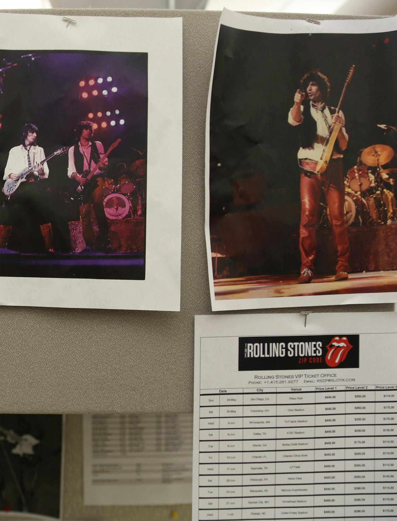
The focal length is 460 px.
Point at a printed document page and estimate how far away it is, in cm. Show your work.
Pixel: (137, 459)
Edge pixels: (84, 461), (190, 457)
Size in the image = √((190 - 84)² + (461 - 457)²) = 106 px
Actual size ≈ 13.5 cm
Distance from the camera = focal length · actual size / size in the image = 460 · 13.5 / 106 = 58.6 cm
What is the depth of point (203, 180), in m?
0.450
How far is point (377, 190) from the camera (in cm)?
44.9
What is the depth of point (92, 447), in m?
0.577
